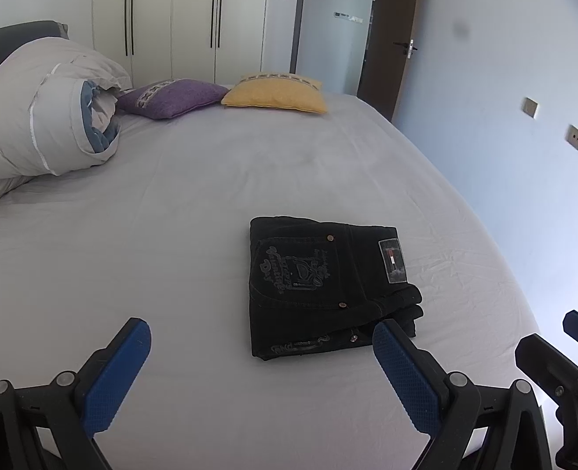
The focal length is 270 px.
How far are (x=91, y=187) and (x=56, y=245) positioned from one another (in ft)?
0.680

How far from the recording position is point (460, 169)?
5.424ft

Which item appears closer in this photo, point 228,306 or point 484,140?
point 228,306

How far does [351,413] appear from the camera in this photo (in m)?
0.272

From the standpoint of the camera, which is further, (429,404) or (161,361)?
(161,361)

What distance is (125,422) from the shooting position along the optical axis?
21.4cm

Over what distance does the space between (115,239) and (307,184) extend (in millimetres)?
434

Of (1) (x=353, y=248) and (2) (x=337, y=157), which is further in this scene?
(2) (x=337, y=157)

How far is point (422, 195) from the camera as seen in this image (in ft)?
2.212

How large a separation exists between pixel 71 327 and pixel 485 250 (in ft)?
2.763

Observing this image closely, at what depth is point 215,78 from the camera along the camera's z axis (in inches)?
83.53

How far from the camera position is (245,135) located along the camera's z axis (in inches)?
32.13

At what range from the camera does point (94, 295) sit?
332 mm

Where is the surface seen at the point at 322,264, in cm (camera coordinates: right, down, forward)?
(5.0, 4.4, 40.2)

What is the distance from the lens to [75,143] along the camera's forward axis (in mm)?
457

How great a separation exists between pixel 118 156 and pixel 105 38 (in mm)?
2143

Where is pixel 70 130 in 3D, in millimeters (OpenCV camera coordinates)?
(-480, -244, 430)
